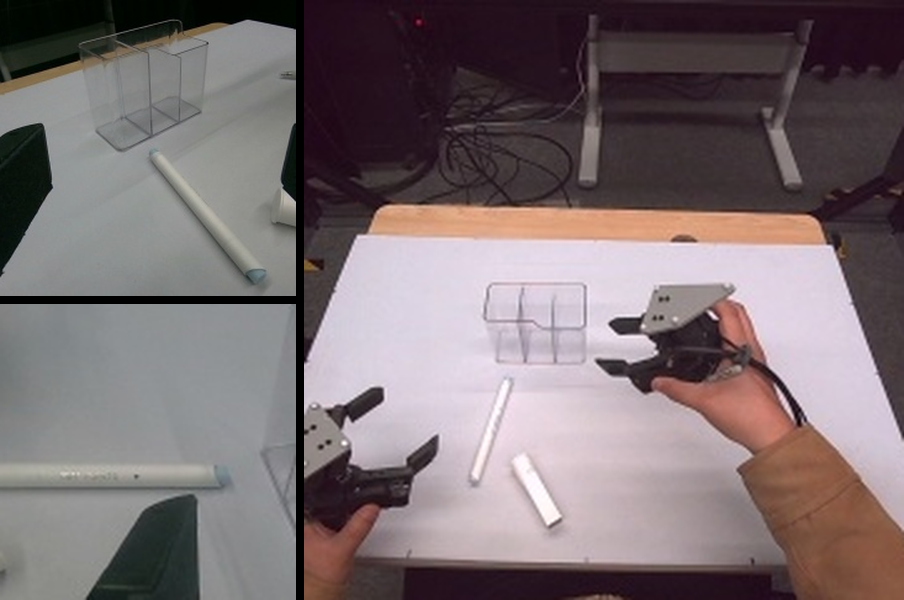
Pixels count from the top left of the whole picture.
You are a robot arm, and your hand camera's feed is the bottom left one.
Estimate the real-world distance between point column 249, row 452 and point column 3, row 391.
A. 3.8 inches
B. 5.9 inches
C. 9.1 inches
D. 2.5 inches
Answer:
B
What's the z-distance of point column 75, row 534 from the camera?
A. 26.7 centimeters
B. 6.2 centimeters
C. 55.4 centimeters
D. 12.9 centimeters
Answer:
A
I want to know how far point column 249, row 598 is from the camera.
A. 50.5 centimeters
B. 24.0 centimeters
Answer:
B
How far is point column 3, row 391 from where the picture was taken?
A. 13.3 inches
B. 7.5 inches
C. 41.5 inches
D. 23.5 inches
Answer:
A
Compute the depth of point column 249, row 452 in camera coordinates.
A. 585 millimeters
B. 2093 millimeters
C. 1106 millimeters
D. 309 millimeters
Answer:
D
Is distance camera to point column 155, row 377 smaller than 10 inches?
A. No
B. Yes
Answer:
A
